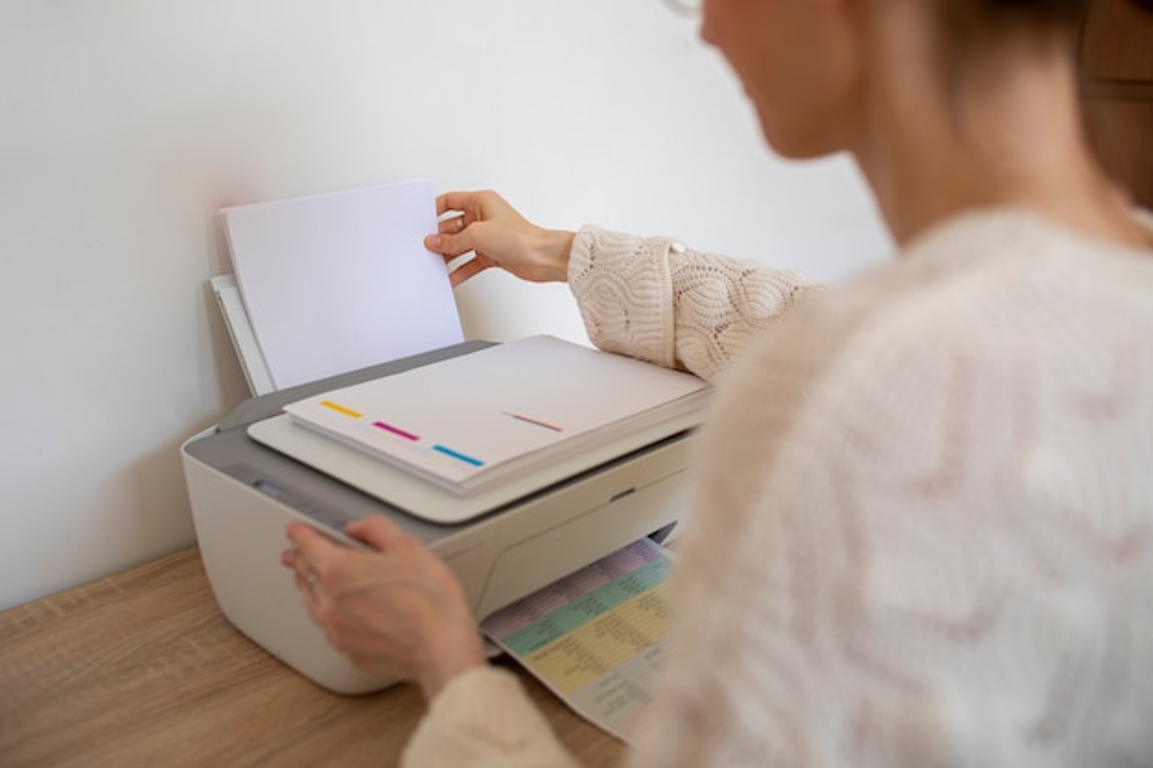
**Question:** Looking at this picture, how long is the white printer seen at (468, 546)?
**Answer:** 37cm

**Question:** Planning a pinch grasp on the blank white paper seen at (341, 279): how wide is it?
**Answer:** 19cm

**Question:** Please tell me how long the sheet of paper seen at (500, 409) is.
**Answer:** 33cm

